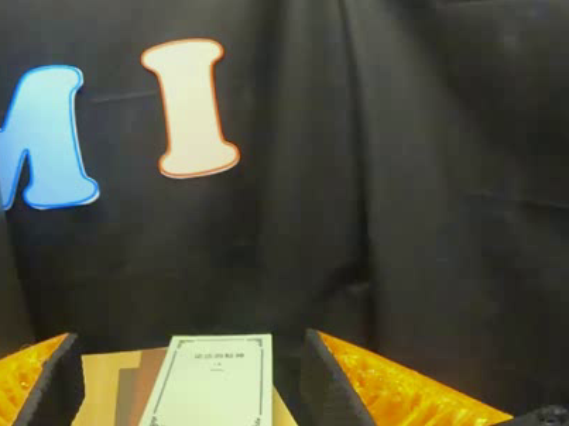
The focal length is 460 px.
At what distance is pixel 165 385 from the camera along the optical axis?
0.585m

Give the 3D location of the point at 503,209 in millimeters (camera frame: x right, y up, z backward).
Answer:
(370, -5, -696)

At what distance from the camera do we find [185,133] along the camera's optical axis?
2.845ft

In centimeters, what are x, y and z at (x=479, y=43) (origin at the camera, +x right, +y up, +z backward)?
(34.6, 30.6, -66.6)

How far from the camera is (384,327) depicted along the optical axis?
899mm

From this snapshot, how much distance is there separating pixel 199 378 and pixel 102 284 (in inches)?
14.29

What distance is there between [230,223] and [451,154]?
46.5 cm

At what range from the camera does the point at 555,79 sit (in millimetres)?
575

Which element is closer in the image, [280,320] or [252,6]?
[252,6]

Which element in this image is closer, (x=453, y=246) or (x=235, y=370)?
(x=235, y=370)

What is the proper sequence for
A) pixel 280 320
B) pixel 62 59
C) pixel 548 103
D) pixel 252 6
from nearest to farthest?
pixel 548 103
pixel 62 59
pixel 252 6
pixel 280 320

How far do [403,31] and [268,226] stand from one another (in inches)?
20.91

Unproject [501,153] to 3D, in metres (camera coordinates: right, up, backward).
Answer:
(0.365, 0.097, -0.682)

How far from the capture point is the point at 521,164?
656 millimetres

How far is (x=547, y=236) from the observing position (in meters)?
0.636

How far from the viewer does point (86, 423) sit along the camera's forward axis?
60.8 centimetres

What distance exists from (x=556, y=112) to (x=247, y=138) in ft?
1.981

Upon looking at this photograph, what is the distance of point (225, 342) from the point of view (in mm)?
687

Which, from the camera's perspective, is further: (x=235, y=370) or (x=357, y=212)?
(x=357, y=212)

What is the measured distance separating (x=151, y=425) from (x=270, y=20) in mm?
879

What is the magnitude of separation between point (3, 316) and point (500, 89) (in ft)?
2.838

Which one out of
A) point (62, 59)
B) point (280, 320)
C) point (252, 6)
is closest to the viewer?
point (62, 59)

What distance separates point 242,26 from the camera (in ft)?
2.857
